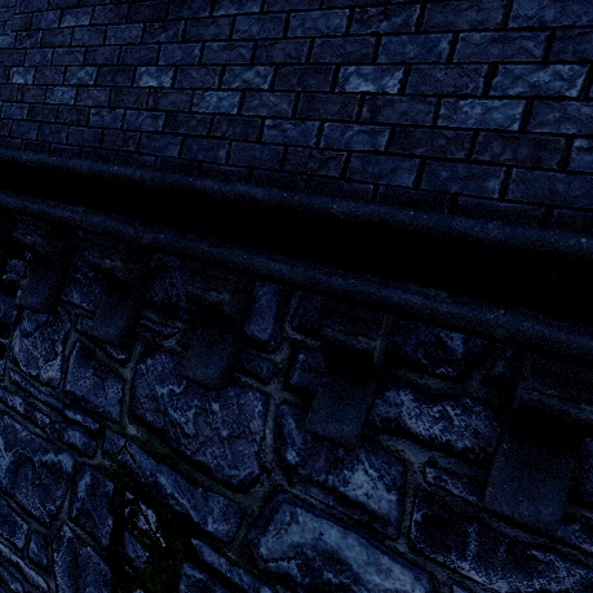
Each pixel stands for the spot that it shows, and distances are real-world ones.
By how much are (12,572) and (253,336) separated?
11.8 ft

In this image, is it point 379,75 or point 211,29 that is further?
point 211,29

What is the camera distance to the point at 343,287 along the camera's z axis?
2.25 meters

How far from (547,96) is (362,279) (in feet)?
3.66

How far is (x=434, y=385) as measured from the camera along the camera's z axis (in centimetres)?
247

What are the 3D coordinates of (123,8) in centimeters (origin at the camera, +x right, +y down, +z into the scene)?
(-126, -208, 290)

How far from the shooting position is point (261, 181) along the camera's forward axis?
2.40 meters

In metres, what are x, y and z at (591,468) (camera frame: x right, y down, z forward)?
(1.45, 0.85, 2.18)

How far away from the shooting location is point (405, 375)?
2533mm

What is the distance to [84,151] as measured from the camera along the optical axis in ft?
9.81

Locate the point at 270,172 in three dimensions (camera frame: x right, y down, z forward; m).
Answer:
(-0.16, -0.71, 2.38)

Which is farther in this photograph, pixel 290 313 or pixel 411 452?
pixel 290 313

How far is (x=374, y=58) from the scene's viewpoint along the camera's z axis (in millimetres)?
2175

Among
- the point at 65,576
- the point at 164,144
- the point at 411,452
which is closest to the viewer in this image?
the point at 411,452

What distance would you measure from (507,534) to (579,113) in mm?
2085

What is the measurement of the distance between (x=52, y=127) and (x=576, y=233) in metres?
3.55

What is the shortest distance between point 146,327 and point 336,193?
199cm

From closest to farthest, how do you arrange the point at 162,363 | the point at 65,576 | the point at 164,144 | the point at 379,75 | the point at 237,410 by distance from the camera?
the point at 379,75 < the point at 164,144 < the point at 237,410 < the point at 162,363 < the point at 65,576

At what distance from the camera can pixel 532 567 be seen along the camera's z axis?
225cm

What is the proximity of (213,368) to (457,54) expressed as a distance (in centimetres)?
227

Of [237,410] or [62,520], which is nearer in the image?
[237,410]

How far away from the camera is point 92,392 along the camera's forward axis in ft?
11.6

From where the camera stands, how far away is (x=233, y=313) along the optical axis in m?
2.77
